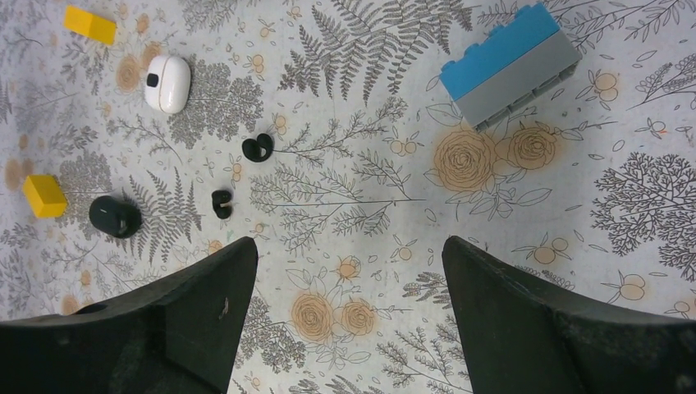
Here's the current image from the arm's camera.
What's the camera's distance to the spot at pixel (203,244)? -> 34.1 cm
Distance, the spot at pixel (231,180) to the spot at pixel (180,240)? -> 9.0 cm
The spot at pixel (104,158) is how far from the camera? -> 40.4 cm
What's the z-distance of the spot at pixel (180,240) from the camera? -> 35.5 cm
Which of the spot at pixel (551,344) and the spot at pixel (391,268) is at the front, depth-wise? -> the spot at pixel (551,344)
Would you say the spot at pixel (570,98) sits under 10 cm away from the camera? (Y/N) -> N
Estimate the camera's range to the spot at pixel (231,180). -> 32.4 cm
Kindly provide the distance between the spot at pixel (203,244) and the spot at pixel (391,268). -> 19.0 cm
